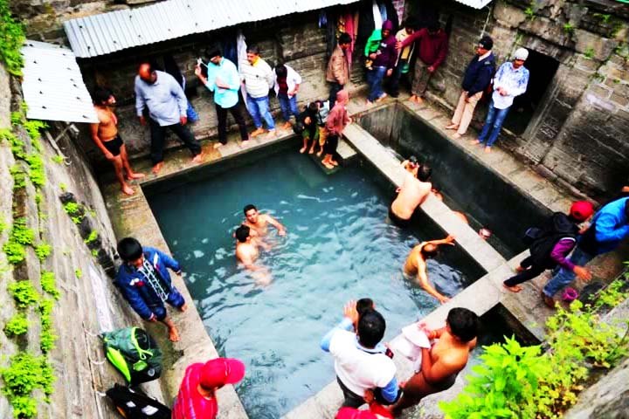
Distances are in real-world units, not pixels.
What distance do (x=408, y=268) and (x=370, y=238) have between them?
1128mm

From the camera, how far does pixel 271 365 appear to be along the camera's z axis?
5754mm

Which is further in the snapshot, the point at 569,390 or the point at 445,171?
the point at 445,171

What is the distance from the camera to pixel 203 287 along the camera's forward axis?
6.70m

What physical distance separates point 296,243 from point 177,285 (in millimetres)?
2414

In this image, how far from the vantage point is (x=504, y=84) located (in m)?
7.66

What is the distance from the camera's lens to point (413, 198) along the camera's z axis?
7051mm

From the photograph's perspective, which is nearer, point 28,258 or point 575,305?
point 28,258

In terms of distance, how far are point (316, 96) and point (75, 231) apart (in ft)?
23.2

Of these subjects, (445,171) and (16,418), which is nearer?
(16,418)

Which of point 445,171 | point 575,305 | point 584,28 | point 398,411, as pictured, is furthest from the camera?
point 445,171

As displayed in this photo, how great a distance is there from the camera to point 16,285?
257 centimetres

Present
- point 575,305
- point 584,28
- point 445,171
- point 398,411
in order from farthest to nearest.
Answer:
1. point 445,171
2. point 584,28
3. point 398,411
4. point 575,305

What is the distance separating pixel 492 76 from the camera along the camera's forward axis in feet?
26.2

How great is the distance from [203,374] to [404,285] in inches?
169

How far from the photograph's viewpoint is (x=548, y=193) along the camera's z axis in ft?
25.1

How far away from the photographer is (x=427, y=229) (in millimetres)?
7336

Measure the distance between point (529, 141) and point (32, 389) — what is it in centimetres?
916

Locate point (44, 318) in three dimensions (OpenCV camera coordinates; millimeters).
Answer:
(-1997, 806, 2670)

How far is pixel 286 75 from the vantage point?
8156 millimetres

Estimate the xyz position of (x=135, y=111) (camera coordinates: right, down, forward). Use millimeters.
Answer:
(-3827, -2105, 7719)

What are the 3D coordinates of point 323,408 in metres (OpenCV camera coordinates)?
(0.12, 2.61, 4.70)

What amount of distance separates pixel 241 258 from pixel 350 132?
14.0ft
